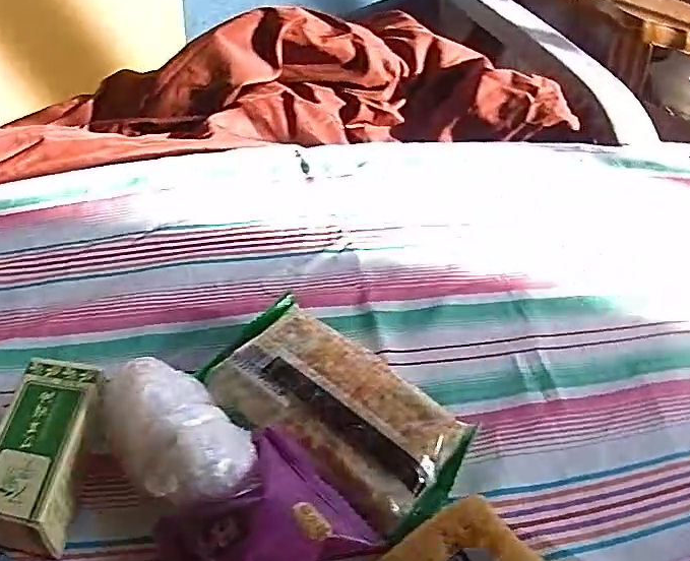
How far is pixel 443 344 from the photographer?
29.1 cm

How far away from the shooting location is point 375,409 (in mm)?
234

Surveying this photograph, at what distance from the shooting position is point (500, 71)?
1.891 ft

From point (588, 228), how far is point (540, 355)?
0.413 ft

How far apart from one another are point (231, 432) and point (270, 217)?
0.174 meters

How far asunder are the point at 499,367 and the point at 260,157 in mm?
210

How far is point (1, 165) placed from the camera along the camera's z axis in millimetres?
374

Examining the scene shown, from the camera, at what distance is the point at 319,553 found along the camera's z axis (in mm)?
183

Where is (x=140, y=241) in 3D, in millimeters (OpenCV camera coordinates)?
(-110, -23, 329)

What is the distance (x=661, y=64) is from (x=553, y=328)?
814 millimetres

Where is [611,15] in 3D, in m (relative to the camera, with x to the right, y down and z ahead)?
(0.383, -0.377, 0.767)

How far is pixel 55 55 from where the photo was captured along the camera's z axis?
2.569 ft

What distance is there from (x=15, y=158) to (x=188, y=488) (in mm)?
299

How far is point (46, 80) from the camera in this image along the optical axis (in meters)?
0.797

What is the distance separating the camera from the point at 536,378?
280 millimetres

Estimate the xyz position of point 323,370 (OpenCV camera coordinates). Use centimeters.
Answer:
(-0.8, 3.5, 24.5)

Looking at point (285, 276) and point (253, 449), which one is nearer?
point (253, 449)

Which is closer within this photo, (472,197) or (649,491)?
(649,491)

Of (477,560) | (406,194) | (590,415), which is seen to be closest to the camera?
(477,560)

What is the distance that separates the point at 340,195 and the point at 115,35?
1.981 ft

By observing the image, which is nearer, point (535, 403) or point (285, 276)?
point (535, 403)

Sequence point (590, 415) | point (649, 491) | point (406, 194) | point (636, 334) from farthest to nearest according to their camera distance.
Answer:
1. point (406, 194)
2. point (636, 334)
3. point (590, 415)
4. point (649, 491)

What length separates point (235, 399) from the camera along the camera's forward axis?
0.780 feet
